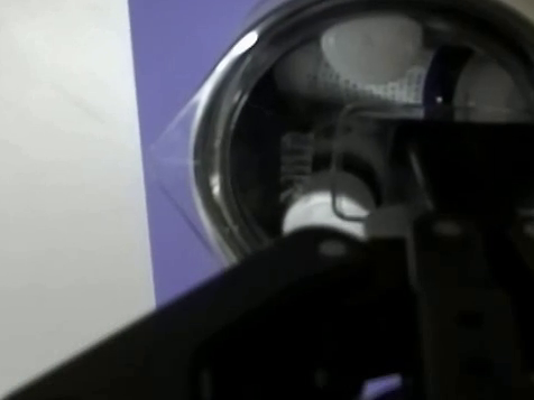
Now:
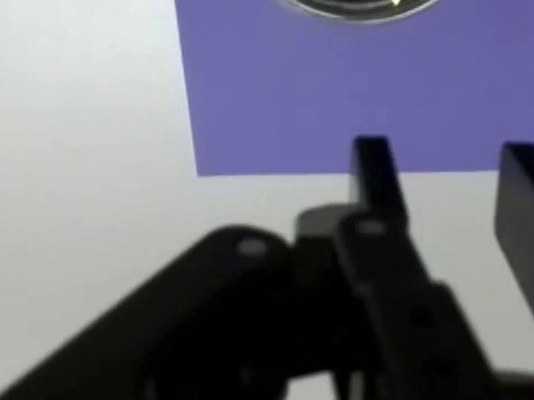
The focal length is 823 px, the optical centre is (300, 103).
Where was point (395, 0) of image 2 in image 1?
hidden
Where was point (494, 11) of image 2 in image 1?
out of view
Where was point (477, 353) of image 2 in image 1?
on the gripper
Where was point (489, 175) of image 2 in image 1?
out of view
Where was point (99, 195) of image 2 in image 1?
out of view
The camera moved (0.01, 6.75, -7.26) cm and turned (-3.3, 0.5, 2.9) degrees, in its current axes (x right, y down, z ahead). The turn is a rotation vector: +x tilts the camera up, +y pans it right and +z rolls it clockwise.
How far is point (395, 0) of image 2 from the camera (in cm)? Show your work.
Match in image 1: hidden, so can't triangulate
Estimated depth ≈ 26.3 cm
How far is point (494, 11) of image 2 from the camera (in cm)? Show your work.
Match in image 1: out of view, so can't triangulate
Estimated depth ≈ 35.9 cm
